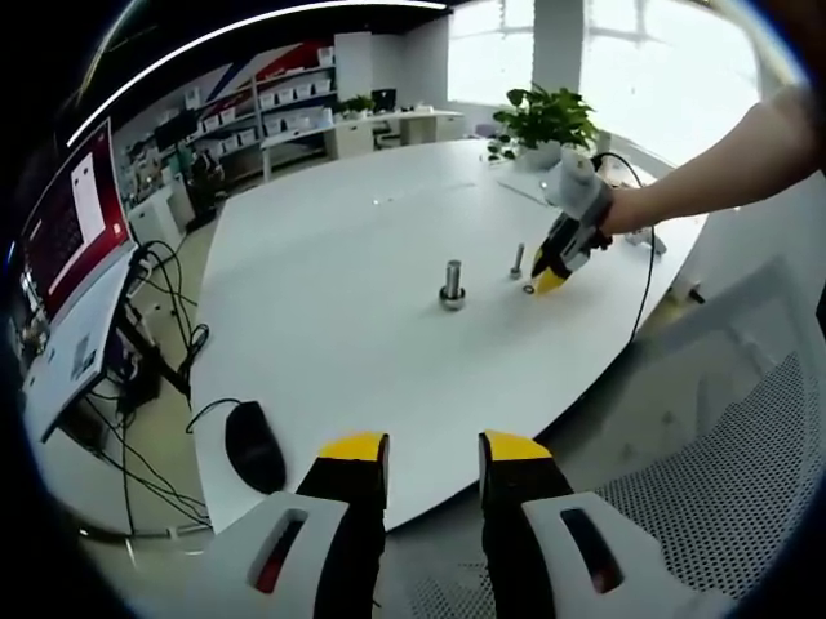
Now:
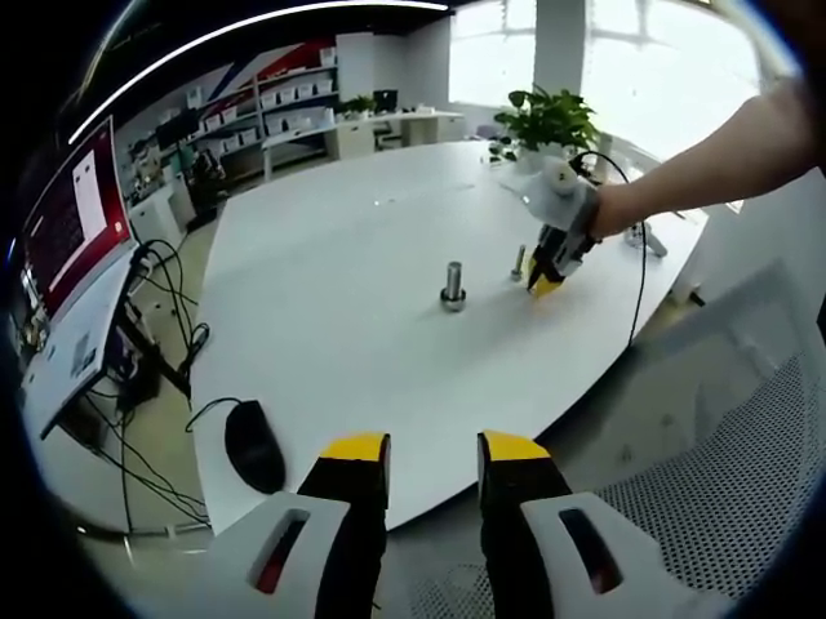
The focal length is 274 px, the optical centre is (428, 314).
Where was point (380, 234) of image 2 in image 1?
[379, 233]
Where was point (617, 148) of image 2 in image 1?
[616, 146]
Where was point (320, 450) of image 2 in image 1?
[319, 450]
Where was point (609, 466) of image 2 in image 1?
[610, 464]
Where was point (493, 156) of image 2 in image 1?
[492, 155]
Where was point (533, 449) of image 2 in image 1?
[534, 449]
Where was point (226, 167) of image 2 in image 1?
[225, 167]
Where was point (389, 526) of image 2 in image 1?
[388, 526]
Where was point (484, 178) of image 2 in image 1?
[484, 177]
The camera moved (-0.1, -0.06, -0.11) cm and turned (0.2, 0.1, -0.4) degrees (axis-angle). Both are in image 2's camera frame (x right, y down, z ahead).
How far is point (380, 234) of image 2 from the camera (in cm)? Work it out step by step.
Match in image 1: (379, 233)
Lens distortion: small
Corrected for the turn = (379, 233) rotated by (-0.2, -0.1, 0.4) degrees = (379, 234)
Shift in x = 379 - 380 = -1 px, too small to triangulate
Depth by eye ~ 52.6 cm
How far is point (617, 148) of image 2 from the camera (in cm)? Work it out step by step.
Match in image 1: (616, 146)
Lens distortion: too large to triangulate
Depth by eye ~ 87.9 cm
